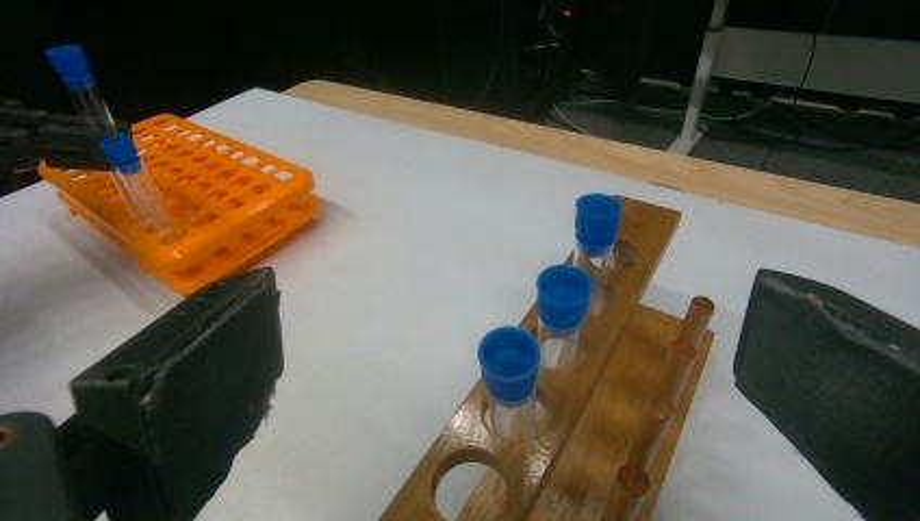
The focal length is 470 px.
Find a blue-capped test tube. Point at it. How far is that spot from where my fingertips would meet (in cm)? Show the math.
Where the fingertips would meet: pixel (496, 287), depth ≈ 11.2 cm
Blue-capped test tube: pixel (508, 350), depth ≈ 12.7 cm
Forward = object depth - fingertip depth = 12.7 - 11.2 = 1.5 cm
Right of the fingertips ≈ 0.5 cm
Down from the fingertips ≈ 1.8 cm
Straight-line distance = √(forward² + right² + down²) = √(1.5² + 0.5² + 1.8²) = 2.4 cm
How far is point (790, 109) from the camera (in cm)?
177.6
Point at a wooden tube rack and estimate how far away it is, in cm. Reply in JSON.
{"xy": [532, 493], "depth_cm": 13.4}
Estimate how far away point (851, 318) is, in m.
0.066
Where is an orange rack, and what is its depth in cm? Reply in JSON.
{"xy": [241, 200], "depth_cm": 34.3}
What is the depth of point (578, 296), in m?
0.142
